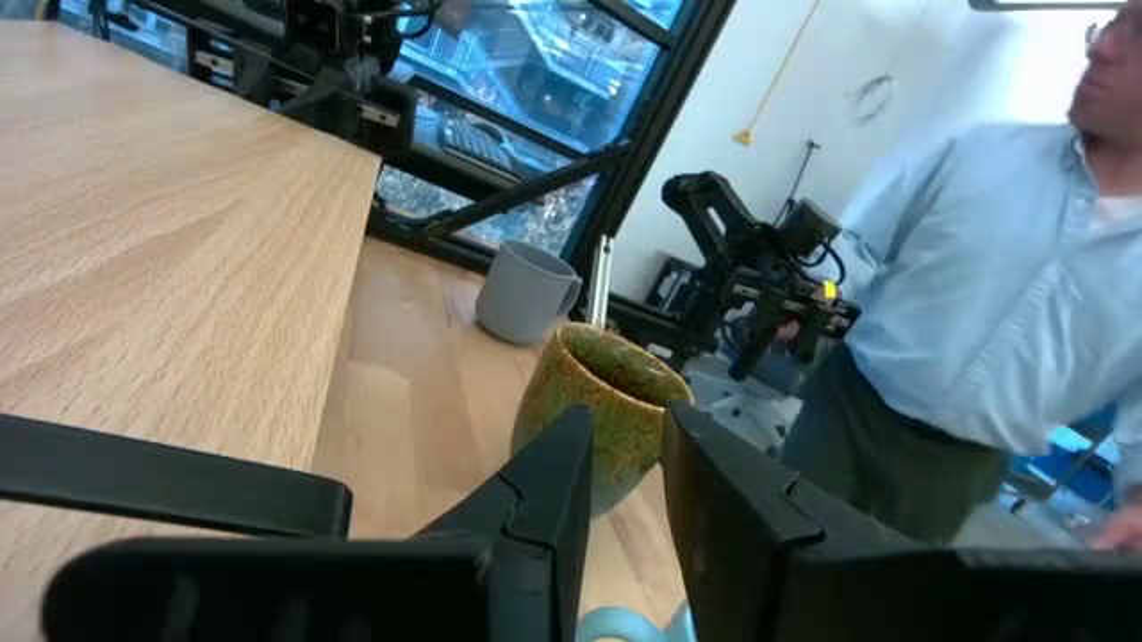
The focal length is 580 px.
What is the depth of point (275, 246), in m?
0.20
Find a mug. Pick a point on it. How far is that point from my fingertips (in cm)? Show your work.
Where the fingertips would meet: pixel (630, 427), depth ≈ 11.0 cm
Mug: pixel (529, 293), depth ≈ 62.4 cm
Forward = object depth − fingertip depth = 62.4 − 11.0 = 51.4 cm
Right of the fingertips ≈ -6.1 cm
Down from the fingertips ≈ -5.5 cm
Distance = √(forward² + right² + down²) = √(51.4² + (-6.1)² + (-5.5)²) = 52.1 cm
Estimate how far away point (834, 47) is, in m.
2.98
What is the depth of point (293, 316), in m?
0.17
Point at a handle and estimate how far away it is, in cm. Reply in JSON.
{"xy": [577, 284], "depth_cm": 69.9}
